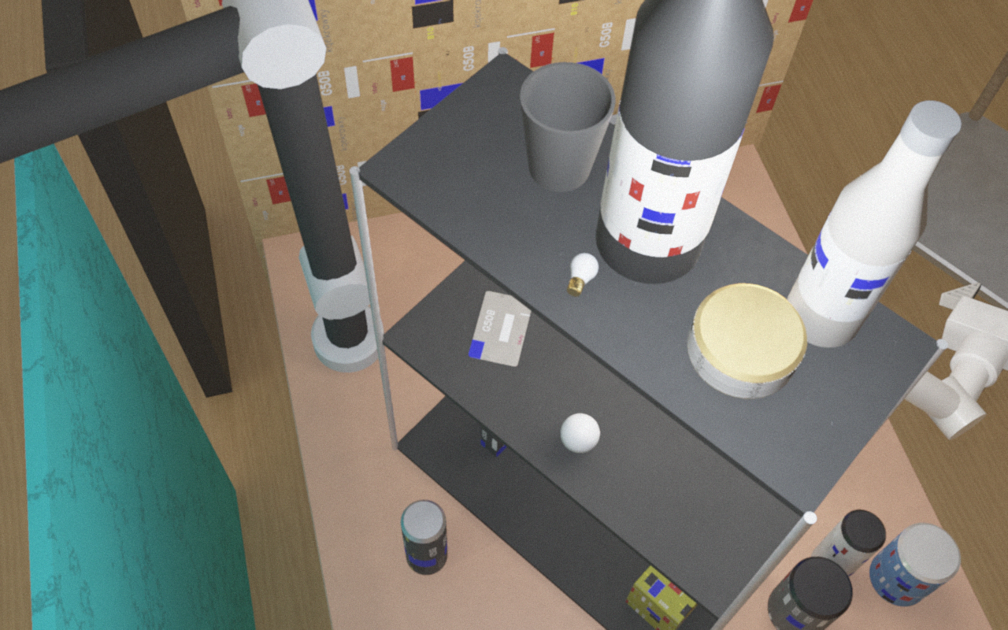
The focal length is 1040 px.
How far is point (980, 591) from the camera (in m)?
2.285
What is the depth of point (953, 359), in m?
1.338
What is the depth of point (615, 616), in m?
1.280
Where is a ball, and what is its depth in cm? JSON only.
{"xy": [579, 433], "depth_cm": 104.4}
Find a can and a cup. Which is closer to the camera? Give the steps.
Can: at (853, 540), depth ≈ 120.9 cm
Cup: at (565, 109), depth ≈ 87.2 cm
Depths: 87.2 < 120.9
Answer: cup
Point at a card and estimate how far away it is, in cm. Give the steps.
Pixel: (500, 330)
Edge pixels: (477, 323), (524, 334)
Apparent size = √((524 - 477)² + (334 - 323)²) = 48 px
Real size ≈ 5.3 cm
Distance = focal length × real size / apparent size = 1040 × 5.3 / 48 = 114.8 cm
